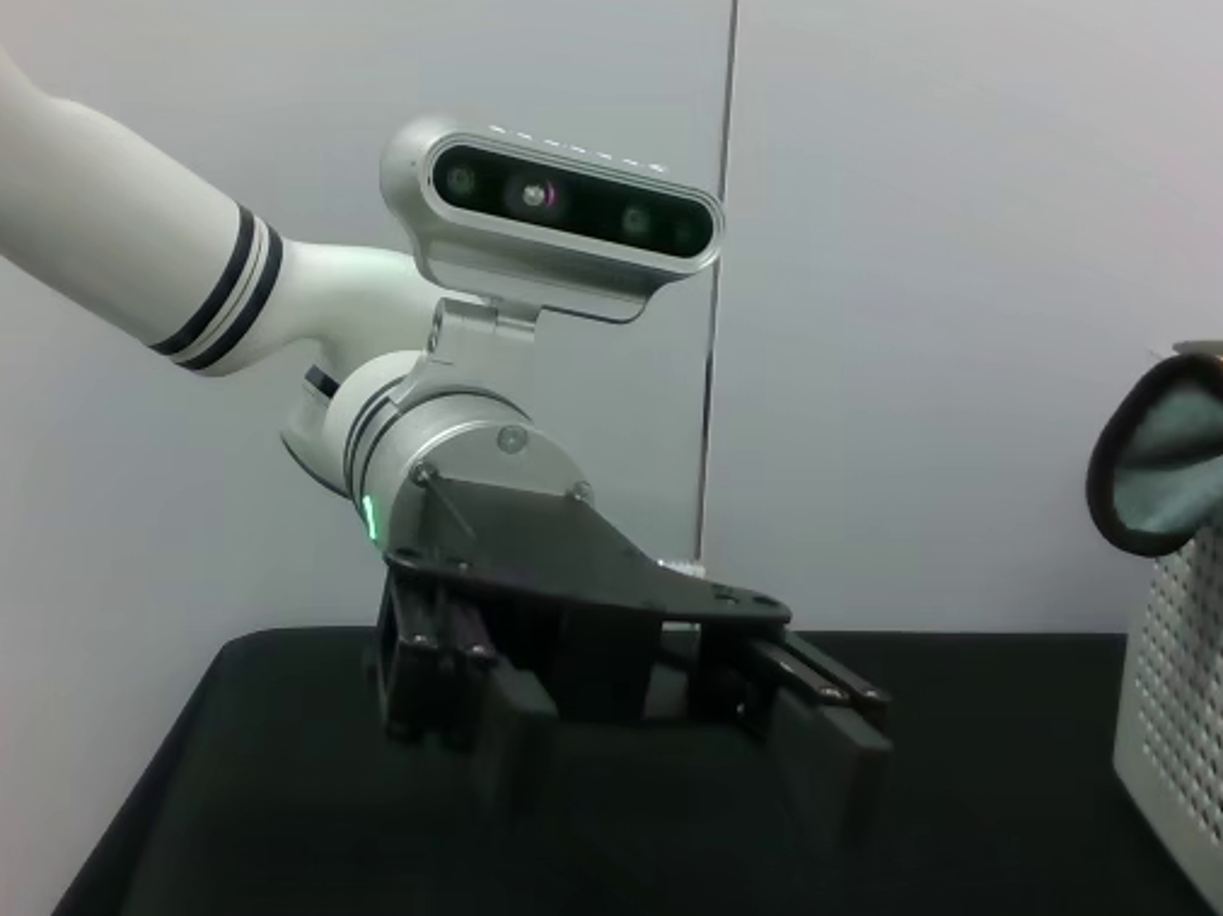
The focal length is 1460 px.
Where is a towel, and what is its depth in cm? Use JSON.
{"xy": [1185, 453], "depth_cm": 52.5}
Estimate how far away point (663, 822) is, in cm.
58.6
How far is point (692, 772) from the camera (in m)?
0.63
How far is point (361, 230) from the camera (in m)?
0.73
